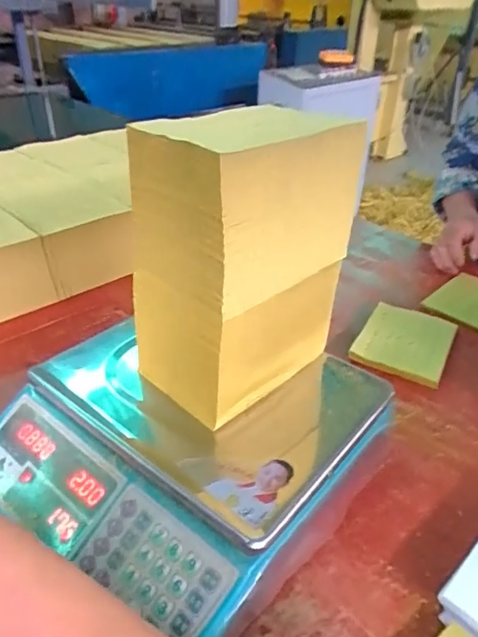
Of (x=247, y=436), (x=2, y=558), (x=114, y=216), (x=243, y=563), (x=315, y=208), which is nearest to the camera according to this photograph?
(x=2, y=558)

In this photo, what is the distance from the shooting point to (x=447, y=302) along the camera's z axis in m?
0.801

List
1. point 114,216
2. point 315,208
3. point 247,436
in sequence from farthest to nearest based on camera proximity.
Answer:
1. point 114,216
2. point 247,436
3. point 315,208

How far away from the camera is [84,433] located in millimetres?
448

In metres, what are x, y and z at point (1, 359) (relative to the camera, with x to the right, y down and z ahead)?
(-0.317, 0.055, 0.660)

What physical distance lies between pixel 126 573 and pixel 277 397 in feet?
0.691

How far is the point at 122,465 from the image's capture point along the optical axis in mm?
423

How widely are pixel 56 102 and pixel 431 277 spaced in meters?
1.713

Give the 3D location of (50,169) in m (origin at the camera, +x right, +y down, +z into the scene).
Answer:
(-0.351, -0.277, 0.919)

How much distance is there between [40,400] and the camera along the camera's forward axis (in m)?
0.487

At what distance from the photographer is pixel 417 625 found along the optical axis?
0.400m

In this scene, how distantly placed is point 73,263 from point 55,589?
530 millimetres

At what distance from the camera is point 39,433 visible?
1.544ft

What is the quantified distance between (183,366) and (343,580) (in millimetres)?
234

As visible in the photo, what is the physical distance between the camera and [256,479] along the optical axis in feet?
1.287

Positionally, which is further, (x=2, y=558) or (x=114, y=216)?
(x=114, y=216)

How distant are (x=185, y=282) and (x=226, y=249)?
0.219ft

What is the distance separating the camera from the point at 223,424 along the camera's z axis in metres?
0.438

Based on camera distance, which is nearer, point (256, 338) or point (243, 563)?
point (243, 563)

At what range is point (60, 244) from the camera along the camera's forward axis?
0.722 metres

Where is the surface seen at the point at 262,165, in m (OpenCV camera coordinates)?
(0.016, -0.104, 0.336)

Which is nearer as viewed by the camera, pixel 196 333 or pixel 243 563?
pixel 243 563

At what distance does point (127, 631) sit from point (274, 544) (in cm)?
11.7
